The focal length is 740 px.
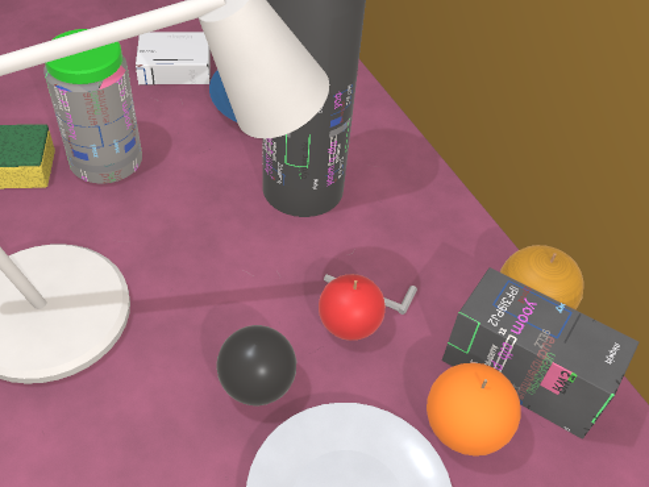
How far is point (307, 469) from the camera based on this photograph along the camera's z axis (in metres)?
0.584

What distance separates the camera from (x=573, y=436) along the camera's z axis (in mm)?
624

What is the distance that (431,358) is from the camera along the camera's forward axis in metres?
0.666

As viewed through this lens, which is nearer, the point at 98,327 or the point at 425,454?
the point at 425,454

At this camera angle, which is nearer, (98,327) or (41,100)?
(98,327)

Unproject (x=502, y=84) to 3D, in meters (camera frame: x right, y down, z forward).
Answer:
(0.278, -0.248, 1.171)

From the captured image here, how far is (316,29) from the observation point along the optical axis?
605 mm

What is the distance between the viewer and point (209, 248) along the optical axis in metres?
0.735

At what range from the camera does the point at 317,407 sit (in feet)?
1.980

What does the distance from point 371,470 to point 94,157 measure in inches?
16.42

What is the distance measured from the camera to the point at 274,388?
0.586 m

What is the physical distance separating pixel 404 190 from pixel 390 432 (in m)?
0.299

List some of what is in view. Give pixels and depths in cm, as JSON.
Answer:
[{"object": "sponge", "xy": [0, 157], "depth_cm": 74.9}, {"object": "jar", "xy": [95, 112], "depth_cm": 70.8}, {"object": "box", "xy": [173, 58], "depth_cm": 89.0}]

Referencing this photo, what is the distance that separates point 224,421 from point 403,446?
0.490ft

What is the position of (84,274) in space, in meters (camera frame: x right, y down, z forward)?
(-0.224, 0.029, 0.681)

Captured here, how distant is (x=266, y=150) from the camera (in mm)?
732

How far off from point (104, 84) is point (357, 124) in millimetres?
306
